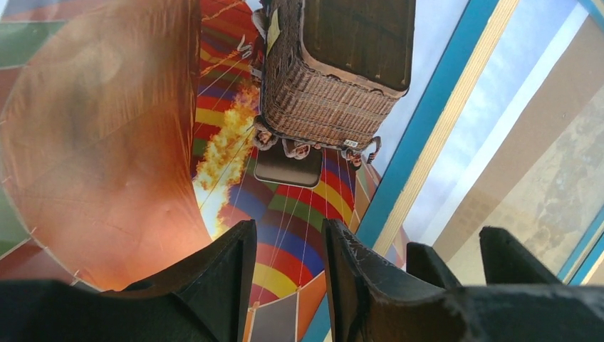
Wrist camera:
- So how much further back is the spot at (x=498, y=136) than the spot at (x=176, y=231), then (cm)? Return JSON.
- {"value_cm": 7.0}
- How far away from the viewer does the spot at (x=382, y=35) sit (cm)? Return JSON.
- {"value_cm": 17.3}
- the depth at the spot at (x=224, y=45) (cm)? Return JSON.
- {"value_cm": 14.4}
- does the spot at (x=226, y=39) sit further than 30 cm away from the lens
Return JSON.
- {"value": false}
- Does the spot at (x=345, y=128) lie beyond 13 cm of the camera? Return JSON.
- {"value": true}
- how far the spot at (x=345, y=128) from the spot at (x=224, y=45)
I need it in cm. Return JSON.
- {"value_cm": 8.2}
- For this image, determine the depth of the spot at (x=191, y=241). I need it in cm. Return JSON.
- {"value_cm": 17.2}
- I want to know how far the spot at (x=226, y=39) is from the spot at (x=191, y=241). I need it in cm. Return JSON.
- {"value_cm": 10.8}
